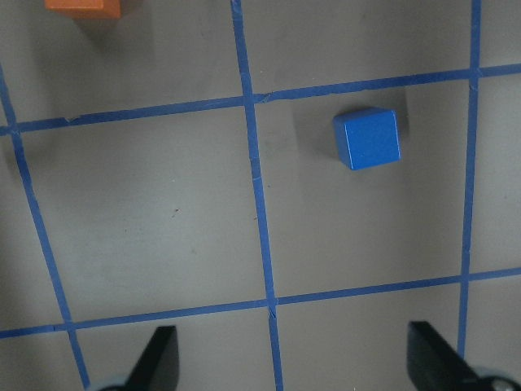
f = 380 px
**Question:** From the wrist camera, does the block near 366,133 show up left or right of the gripper?
**Answer:** right

**Question:** For this image, determine the depth of the block near 366,133. Answer in m. Leave out the unit.
**Answer:** 0.358

**Question:** How big a vertical shift, in the end effector's frame, aims the gripper at the block near 366,133? Answer in m. Leave out the unit. Count down as positive.
**Answer:** -0.093

